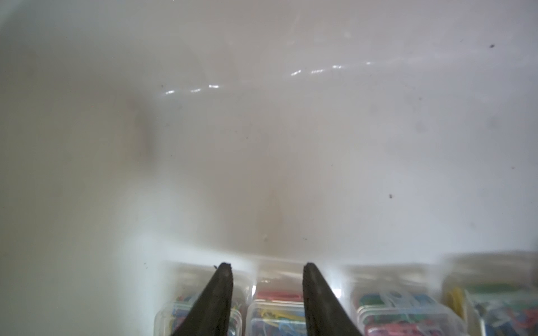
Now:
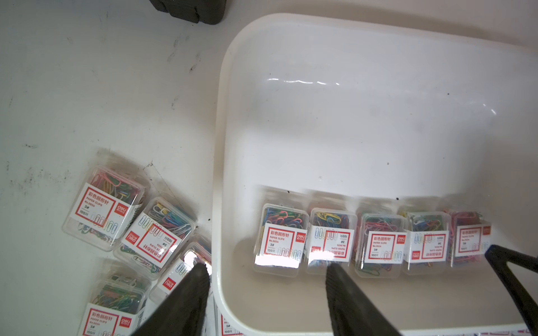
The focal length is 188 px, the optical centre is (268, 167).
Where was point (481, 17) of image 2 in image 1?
out of view
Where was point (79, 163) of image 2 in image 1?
out of view
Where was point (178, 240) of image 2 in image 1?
out of view
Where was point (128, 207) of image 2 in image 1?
out of view
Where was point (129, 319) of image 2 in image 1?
out of view
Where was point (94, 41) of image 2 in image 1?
out of view
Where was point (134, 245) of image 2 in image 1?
out of view
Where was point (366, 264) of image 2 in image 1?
out of view
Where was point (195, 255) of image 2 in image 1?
out of view
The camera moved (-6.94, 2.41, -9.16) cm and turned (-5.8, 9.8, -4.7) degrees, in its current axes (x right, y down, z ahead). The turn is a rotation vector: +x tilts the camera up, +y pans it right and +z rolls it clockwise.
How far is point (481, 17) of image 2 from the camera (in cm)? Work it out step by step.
Same point in image 1: out of view, so can't triangulate
Estimated depth ≈ 23.4 cm
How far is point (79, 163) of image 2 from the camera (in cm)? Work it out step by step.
Same point in image 1: out of view, so can't triangulate
Estimated depth ≈ 20.0 cm
